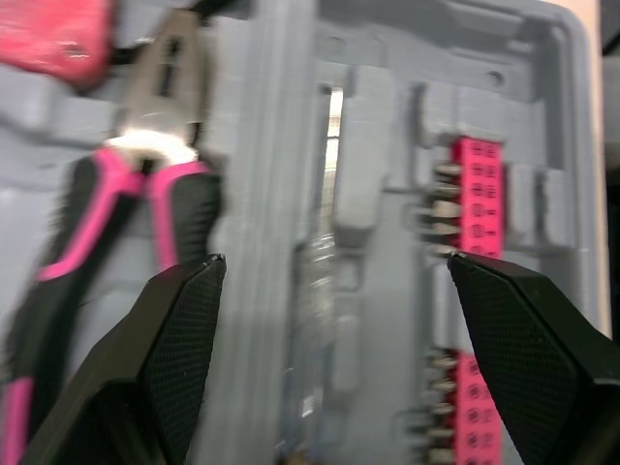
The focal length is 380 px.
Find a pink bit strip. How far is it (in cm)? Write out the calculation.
Location: (117, 179)
Edges: (72, 270), (123, 159)
Size in the image = sqrt((123 - 72)**2 + (270 - 159)**2) = 122 px
True size ~ 3.7 cm
Distance = focal length * true size / size in the image = 380 * 3.7 / 122 = 11.5 cm
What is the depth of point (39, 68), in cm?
12.2
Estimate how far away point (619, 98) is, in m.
0.145
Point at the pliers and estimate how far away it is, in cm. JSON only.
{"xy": [151, 160], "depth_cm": 12.3}
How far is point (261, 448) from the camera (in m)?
0.112
